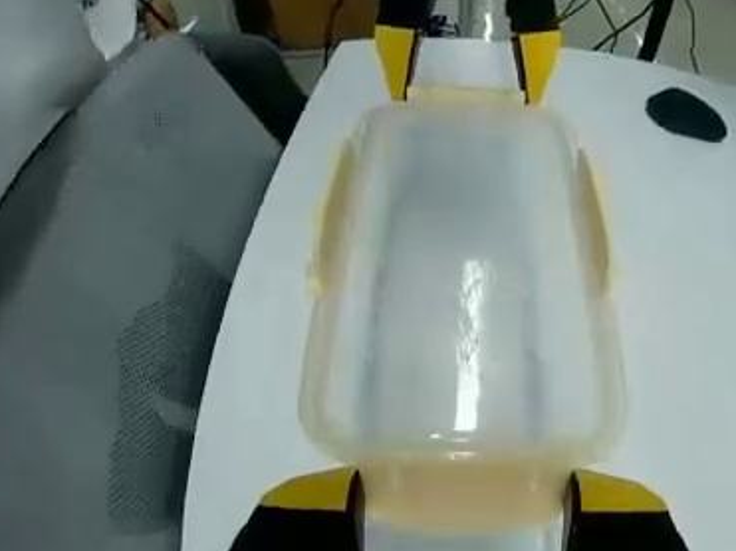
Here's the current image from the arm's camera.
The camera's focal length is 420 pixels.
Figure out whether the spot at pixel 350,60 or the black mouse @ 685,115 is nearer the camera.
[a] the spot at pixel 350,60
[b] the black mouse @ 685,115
[b] the black mouse @ 685,115
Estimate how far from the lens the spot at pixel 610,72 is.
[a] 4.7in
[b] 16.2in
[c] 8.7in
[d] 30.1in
[b] 16.2in
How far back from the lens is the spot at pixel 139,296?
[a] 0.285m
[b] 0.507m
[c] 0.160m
[a] 0.285m
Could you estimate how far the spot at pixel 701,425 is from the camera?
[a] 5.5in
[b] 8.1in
[b] 8.1in
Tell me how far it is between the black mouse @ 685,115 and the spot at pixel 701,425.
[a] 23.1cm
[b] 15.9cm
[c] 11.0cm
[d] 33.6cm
[d] 33.6cm
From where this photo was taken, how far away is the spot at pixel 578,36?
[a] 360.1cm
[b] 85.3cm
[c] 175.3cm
[c] 175.3cm
